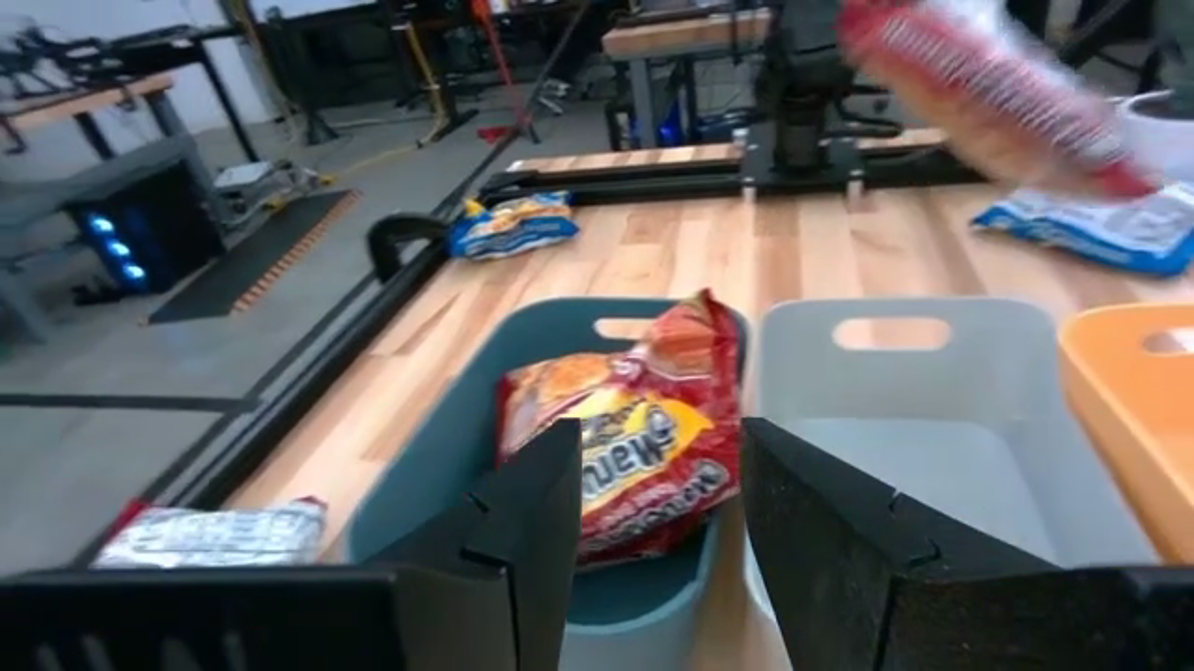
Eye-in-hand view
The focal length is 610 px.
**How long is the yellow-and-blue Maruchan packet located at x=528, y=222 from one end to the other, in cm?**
13.1 cm

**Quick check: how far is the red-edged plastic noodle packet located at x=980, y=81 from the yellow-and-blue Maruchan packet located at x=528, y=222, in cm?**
42.1 cm

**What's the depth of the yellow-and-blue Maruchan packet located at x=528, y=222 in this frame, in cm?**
60.9 cm

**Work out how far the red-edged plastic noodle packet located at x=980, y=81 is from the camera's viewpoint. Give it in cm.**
26.4 cm

